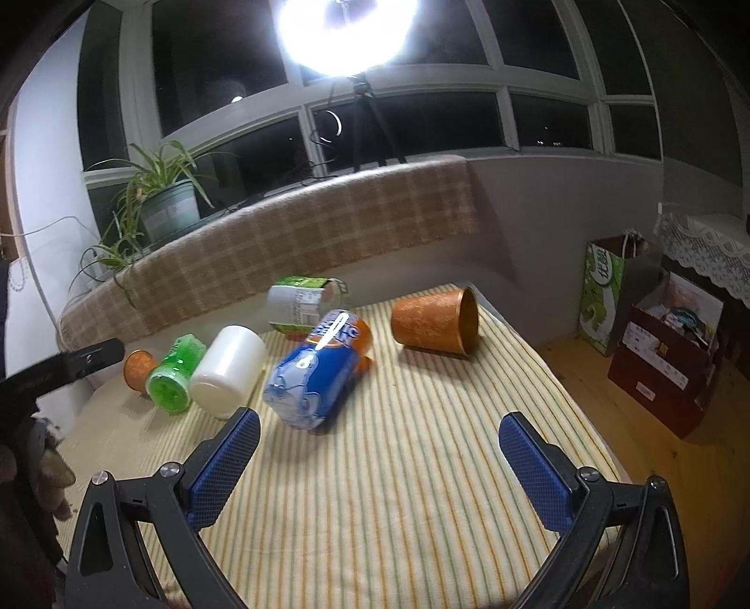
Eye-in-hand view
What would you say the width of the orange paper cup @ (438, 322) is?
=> 2.3 in
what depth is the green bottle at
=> 11.5 in
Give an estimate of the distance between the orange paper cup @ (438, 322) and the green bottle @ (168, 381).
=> 13.2 in
